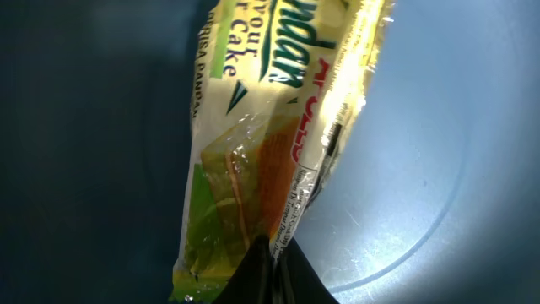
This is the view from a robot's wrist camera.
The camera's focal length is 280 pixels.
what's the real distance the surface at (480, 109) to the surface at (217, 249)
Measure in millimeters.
105 millimetres.
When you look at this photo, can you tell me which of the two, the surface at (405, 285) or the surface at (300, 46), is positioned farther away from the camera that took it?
The surface at (405, 285).
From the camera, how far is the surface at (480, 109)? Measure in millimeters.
98 millimetres.
